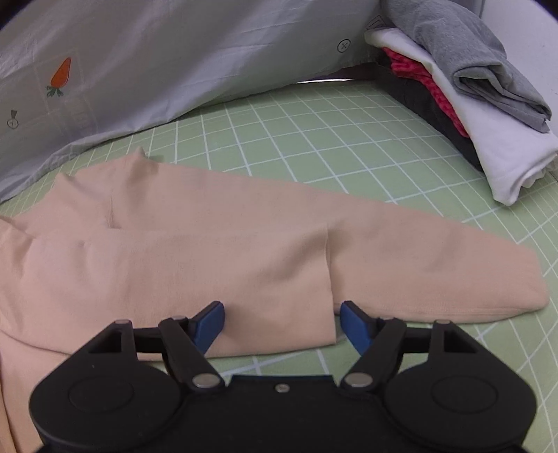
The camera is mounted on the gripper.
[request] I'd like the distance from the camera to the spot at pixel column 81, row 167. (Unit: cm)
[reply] The camera is 29.2 cm from the spot at pixel column 81, row 167.
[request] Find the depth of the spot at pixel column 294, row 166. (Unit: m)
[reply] Close to 0.250 m.
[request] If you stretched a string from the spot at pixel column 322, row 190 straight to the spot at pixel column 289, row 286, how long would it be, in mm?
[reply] The distance is about 98 mm.
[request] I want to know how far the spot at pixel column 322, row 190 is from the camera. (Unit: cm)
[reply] Roughly 22.7 cm.
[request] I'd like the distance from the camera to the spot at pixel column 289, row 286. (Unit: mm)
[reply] It's roughly 173 mm from the lens.
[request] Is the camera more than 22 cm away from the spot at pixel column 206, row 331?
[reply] no
